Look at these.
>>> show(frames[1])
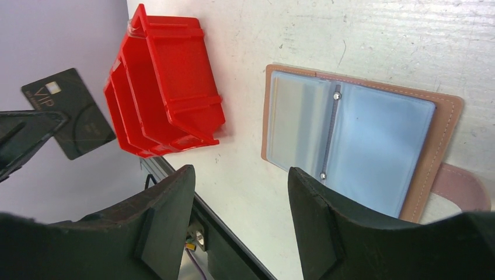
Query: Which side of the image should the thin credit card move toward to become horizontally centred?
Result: Right.
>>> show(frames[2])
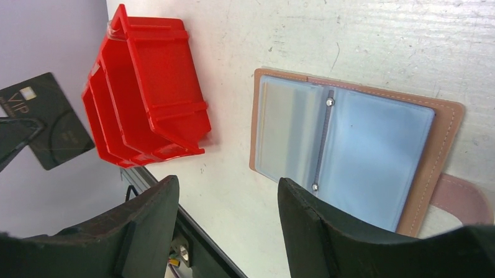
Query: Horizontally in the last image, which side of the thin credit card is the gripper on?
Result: Right.
